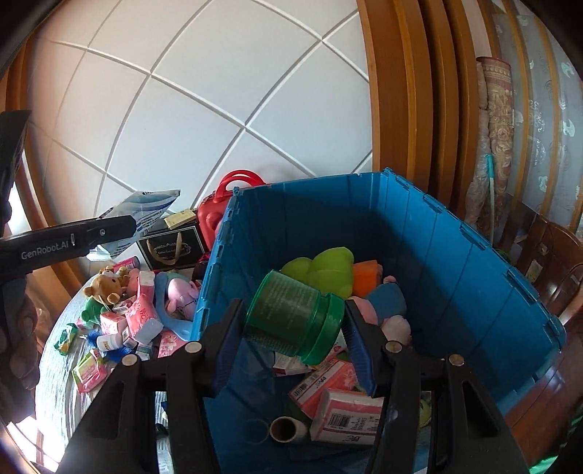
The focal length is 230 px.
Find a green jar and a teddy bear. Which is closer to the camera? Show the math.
Green jar: at (292, 317), depth ≈ 10.4 cm
Teddy bear: at (104, 288), depth ≈ 52.1 cm
Depths: 10.4 < 52.1
Closer: green jar
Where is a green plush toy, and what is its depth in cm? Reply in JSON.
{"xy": [324, 264], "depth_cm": 48.4}
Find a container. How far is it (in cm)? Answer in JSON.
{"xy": [456, 255], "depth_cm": 30.5}
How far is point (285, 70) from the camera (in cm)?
57.2
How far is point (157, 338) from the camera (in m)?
0.484
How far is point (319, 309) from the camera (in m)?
0.108
